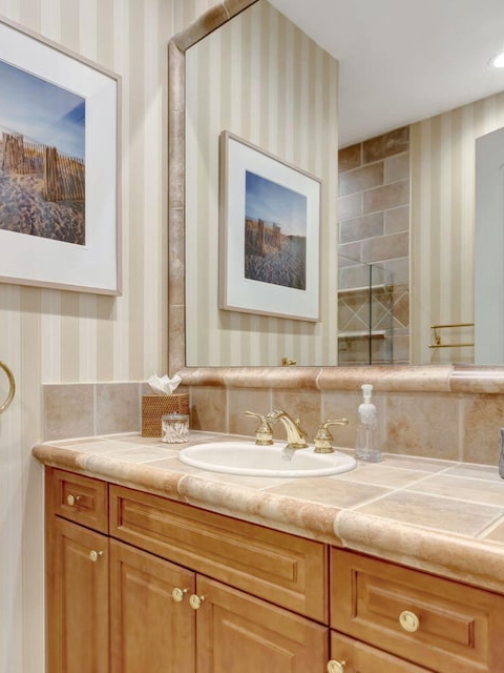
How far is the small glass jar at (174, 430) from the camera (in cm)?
152.2
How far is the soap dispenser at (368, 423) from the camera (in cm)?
121.6
